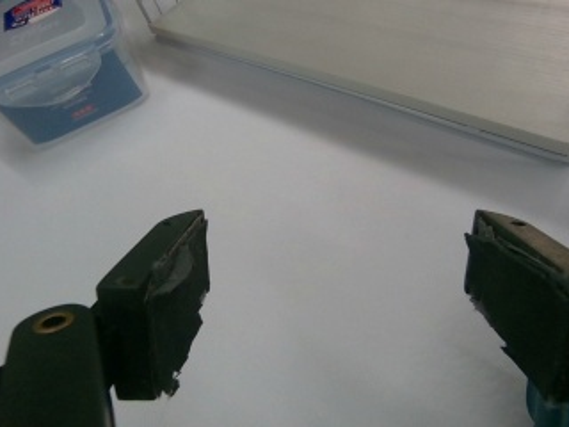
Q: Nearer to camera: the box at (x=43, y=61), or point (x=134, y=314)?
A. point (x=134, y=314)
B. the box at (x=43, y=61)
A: A
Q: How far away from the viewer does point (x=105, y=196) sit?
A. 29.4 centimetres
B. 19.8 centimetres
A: A
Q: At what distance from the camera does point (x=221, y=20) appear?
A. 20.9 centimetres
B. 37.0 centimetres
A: B
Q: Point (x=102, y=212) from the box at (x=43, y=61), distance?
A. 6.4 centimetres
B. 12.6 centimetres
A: B
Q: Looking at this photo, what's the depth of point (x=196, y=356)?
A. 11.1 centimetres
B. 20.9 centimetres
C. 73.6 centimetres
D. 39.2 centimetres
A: B
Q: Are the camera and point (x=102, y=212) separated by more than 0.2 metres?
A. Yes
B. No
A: A
